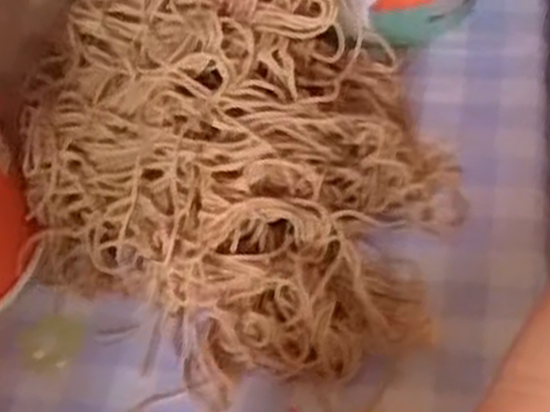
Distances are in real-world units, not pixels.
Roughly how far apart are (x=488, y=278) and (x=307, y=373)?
0.10m

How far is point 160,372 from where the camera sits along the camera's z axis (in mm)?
461

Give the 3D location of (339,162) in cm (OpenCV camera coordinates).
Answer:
(3.1, -2.0, 49.3)

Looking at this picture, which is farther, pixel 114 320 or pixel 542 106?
pixel 542 106

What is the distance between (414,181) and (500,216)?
4.7cm

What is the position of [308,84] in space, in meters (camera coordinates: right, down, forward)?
(0.017, -0.059, 0.506)

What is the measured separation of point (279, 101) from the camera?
0.48 meters

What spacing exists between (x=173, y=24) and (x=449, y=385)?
8.51 inches

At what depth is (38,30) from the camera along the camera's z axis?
0.56 metres

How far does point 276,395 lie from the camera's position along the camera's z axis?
448 millimetres

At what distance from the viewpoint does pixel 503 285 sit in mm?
483

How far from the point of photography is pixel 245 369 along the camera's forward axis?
45.5 centimetres

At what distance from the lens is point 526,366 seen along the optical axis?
21.4 centimetres

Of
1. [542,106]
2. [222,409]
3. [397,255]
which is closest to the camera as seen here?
[222,409]

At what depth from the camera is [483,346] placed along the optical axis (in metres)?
0.46

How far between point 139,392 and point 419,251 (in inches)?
5.93

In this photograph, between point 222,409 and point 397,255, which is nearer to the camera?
point 222,409

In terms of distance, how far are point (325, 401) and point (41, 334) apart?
0.461ft

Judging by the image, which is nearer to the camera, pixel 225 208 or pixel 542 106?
pixel 225 208

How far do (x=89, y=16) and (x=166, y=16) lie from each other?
0.04 m

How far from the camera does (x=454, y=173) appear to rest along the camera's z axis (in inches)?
20.98

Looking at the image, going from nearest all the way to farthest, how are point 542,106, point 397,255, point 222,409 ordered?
point 222,409 → point 397,255 → point 542,106

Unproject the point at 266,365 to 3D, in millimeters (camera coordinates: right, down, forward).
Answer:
(-4, 70, 450)
